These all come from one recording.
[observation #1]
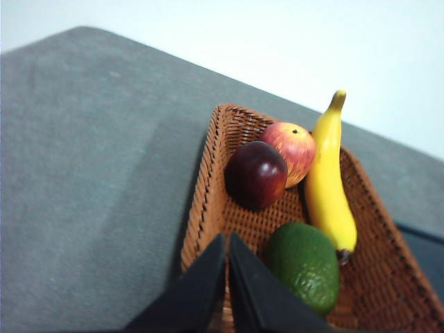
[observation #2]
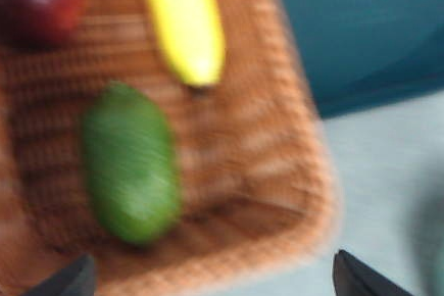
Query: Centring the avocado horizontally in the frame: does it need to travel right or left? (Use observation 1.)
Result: Left
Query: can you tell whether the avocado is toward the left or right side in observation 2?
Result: Left
